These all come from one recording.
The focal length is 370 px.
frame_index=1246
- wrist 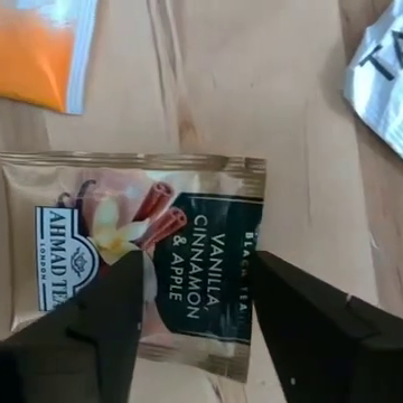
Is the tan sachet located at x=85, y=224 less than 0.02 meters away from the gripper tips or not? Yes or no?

No

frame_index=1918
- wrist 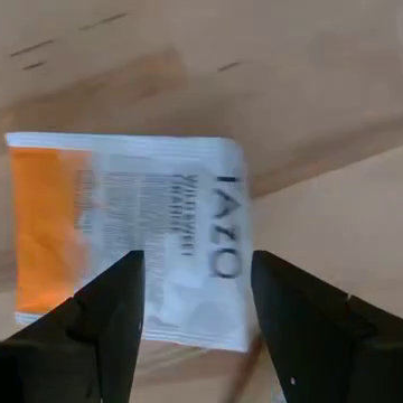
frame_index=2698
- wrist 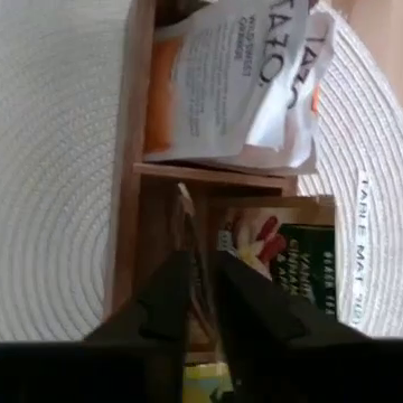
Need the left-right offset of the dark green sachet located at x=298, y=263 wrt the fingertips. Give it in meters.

0.040 meters to the right, approximately.

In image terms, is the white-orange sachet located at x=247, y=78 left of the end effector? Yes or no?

No

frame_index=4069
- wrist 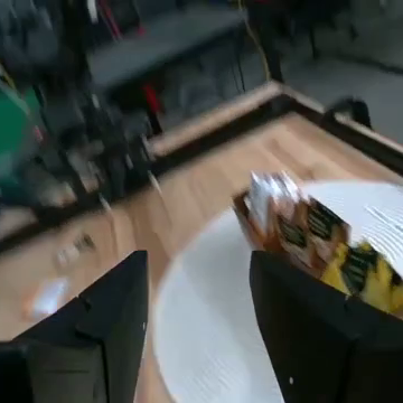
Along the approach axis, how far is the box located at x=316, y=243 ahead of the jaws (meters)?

0.243 meters.

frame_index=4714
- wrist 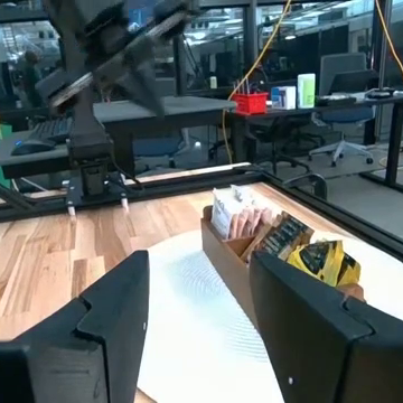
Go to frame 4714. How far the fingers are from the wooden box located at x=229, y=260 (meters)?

That's about 0.326 meters.

